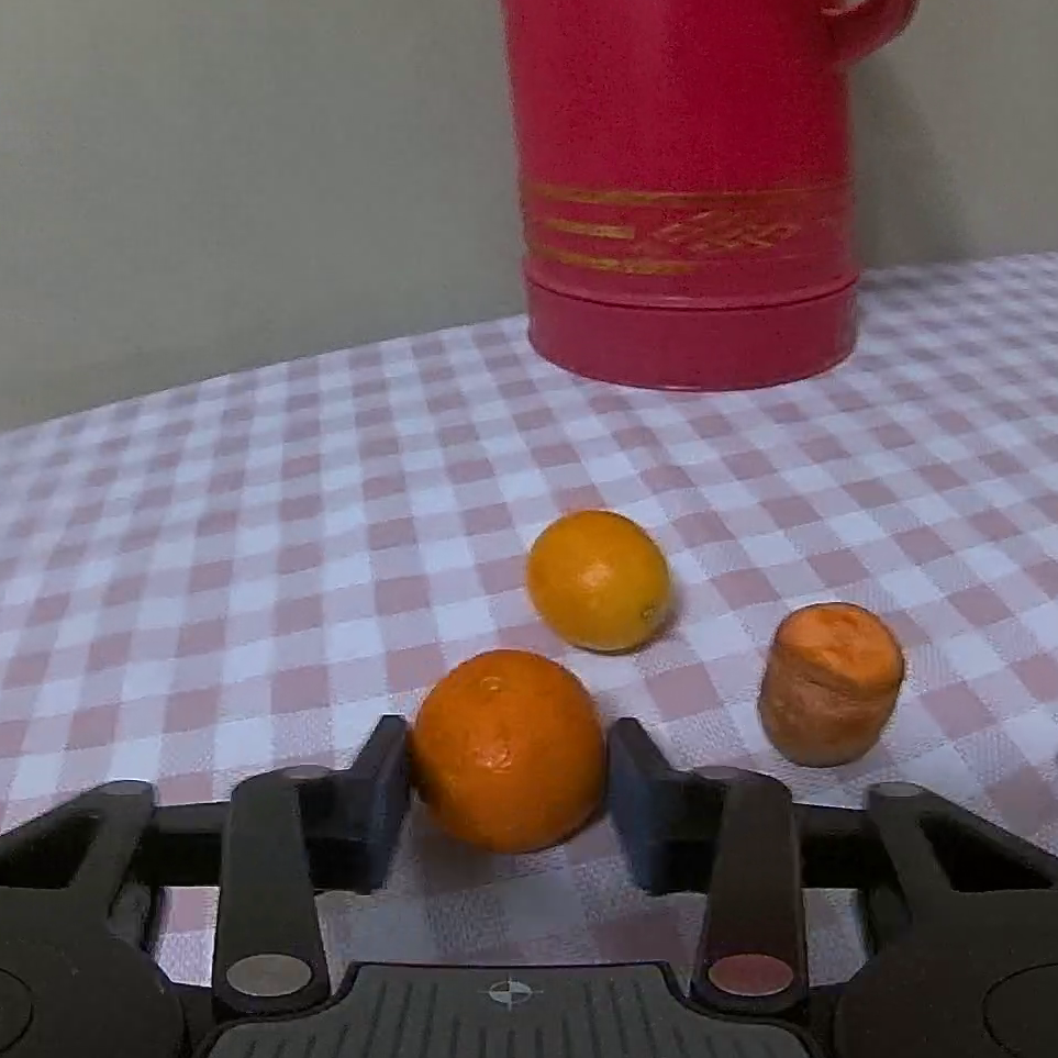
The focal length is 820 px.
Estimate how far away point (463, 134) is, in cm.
38.4
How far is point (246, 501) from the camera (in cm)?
28.3
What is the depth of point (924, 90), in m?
0.404
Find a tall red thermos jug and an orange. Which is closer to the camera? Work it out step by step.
Tall red thermos jug: pixel (685, 36), depth ≈ 24.6 cm
Orange: pixel (508, 750), depth ≈ 13.4 cm
Compare the depths: 13.4 < 24.6
Answer: orange
